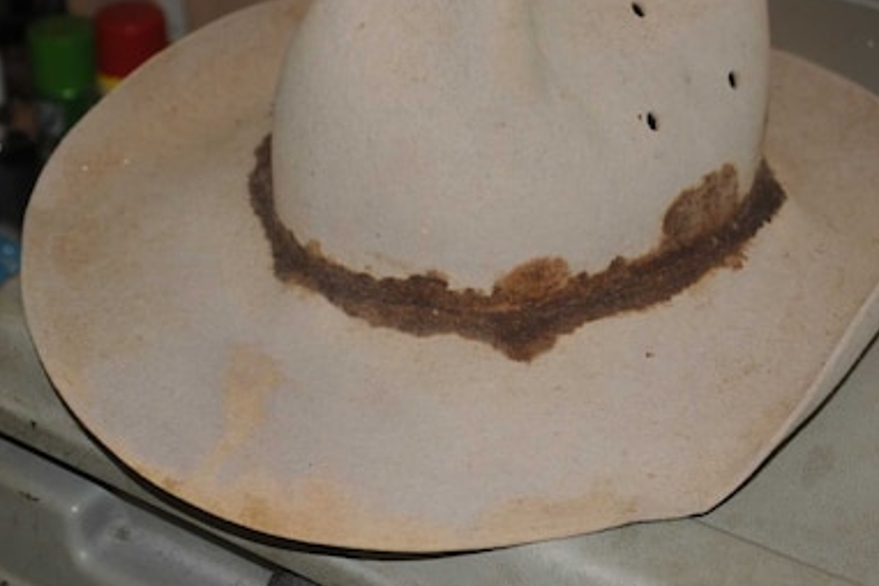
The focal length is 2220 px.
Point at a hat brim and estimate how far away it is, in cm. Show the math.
Position in the image: (444, 407)
Endpoints: (28, 324), (873, 331)
Size in the image = sqrt((873 - 28)**2 + (331 - 324)**2) = 845 px
Physical size ~ 30.8 cm
Depth = focal length * physical size / size in the image = 2220 * 30.8 / 845 = 80.9 cm
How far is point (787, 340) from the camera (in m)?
0.815
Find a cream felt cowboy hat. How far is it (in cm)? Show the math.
Position in the image: (485, 215)
Endpoints: (42, 361), (859, 91)
Size in the image = sqrt((859 - 42)**2 + (361 - 91)**2) = 860 px
Physical size ~ 31.2 cm
Depth = focal length * physical size / size in the image = 2220 * 31.2 / 860 = 80.5 cm
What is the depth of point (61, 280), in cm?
85.2
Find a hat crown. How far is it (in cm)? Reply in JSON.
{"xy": [531, 54], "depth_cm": 77.6}
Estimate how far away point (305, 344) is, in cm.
81.4
